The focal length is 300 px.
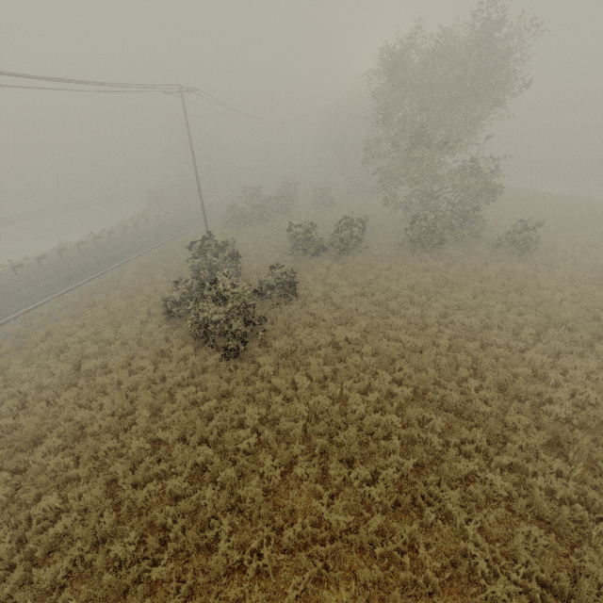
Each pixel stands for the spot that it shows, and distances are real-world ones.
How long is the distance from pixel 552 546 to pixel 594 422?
413 centimetres

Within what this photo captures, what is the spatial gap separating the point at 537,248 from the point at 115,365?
25.1m

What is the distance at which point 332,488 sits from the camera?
7.63m

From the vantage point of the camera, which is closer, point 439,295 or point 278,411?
point 278,411

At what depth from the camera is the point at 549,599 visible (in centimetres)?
538

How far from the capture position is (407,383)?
33.4 ft

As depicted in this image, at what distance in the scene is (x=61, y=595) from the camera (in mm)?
5816

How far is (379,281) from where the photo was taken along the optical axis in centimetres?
1703

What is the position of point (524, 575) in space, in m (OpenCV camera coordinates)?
(4.31, 5.29, 5.83)

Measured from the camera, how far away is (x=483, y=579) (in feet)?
17.5

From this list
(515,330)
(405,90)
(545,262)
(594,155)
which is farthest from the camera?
(594,155)

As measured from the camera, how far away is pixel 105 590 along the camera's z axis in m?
6.04

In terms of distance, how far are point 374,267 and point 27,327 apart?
66.3ft

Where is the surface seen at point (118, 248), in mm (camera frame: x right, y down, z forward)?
(-17228, -5004, 28344)

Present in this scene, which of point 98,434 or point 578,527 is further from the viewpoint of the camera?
point 98,434

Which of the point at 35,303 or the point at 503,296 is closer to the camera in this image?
the point at 503,296

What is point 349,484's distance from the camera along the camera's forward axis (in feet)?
25.2

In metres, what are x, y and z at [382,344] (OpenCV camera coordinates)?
(3.13, 1.67, 11.73)

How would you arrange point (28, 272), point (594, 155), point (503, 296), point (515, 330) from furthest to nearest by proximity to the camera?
point (594, 155) > point (28, 272) > point (503, 296) > point (515, 330)

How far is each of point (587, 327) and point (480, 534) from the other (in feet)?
32.0
